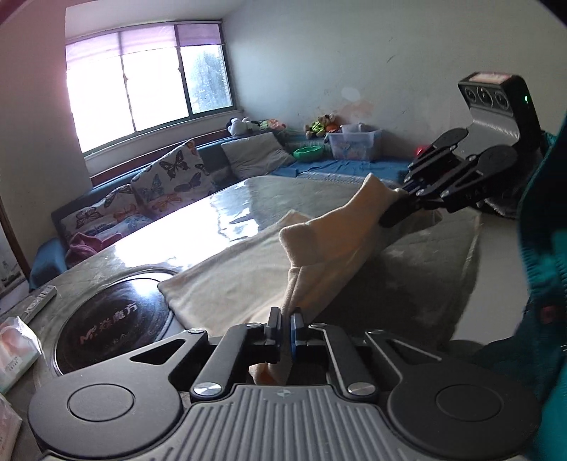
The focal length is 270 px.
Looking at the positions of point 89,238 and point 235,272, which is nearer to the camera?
point 235,272

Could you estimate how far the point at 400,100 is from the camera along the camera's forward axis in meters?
1.764

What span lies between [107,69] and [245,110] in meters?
1.832

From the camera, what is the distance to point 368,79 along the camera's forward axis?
184.0cm

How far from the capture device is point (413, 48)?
1418 millimetres

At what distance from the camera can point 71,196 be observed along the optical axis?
1445 mm

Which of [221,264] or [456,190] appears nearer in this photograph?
[456,190]

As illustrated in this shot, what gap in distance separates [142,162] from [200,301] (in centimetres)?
225.8

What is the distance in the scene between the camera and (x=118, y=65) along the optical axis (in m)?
1.850

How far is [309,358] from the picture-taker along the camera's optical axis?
0.105 metres

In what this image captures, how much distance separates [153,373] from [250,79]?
3387mm

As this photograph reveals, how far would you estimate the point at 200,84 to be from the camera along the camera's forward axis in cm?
263.6

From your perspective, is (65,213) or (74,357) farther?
(65,213)

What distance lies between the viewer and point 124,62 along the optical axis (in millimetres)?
1879

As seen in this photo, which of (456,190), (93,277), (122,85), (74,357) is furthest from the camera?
(122,85)

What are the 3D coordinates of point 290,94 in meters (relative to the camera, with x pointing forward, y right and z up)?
(2.453, 0.067, 1.664)

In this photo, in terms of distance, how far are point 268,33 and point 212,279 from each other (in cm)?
301.3

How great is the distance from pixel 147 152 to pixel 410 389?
2.909 m

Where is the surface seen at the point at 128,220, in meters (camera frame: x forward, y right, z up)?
(1.541, -1.055, 0.197)

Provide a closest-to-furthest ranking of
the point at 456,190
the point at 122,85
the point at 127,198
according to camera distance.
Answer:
the point at 456,190 < the point at 127,198 < the point at 122,85

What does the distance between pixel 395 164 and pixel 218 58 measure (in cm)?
262.0

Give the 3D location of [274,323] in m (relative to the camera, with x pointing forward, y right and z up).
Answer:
(0.123, -0.005, -0.035)

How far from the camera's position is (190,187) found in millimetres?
1904
